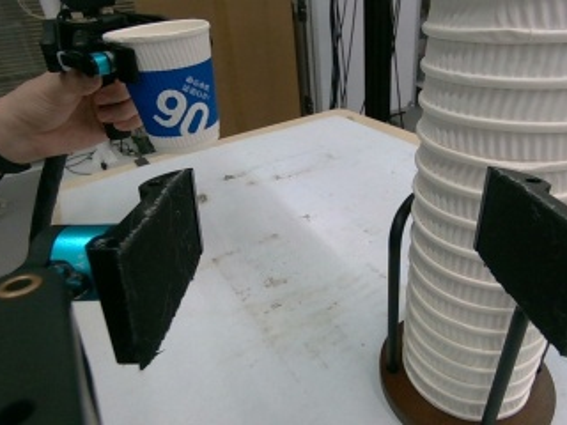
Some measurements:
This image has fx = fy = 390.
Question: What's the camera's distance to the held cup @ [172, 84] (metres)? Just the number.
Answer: 0.285

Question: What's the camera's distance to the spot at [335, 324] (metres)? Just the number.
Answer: 0.306

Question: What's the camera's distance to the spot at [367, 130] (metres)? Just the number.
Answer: 0.680

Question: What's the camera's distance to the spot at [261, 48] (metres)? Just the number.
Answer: 1.937

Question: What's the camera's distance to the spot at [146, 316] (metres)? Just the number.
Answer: 0.079

